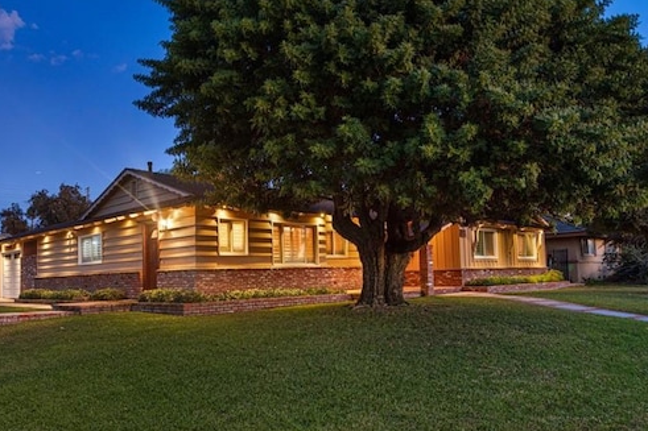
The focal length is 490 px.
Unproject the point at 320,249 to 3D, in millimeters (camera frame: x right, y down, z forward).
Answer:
(-149, 1186, 16621)

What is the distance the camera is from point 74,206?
1443 inches

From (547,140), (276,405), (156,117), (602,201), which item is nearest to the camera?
(276,405)

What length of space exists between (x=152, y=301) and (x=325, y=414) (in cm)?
958

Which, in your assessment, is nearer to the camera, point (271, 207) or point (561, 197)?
point (561, 197)

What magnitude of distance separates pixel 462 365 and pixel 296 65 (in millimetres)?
4866

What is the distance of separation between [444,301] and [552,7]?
24.0 feet

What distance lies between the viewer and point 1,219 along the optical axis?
39330 mm

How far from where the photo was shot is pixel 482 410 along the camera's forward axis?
449cm

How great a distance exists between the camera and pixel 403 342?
7.21m

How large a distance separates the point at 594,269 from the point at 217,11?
26.2m

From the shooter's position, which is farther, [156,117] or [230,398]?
[156,117]

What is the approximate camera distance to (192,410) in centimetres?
455

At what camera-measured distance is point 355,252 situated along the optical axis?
1792 centimetres

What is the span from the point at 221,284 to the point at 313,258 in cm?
391

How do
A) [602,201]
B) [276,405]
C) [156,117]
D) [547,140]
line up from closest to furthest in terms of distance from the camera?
1. [276,405]
2. [547,140]
3. [602,201]
4. [156,117]

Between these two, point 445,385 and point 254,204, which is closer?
point 445,385

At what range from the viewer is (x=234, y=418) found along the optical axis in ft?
14.2

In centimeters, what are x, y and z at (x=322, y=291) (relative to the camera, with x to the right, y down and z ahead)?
(-5, 233, 1467)

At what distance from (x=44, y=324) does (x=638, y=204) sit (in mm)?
11562

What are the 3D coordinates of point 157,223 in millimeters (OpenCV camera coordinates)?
(-5173, 251, 14923)

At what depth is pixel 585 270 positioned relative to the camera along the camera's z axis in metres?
27.1

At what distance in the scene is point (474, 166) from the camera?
7.20 m
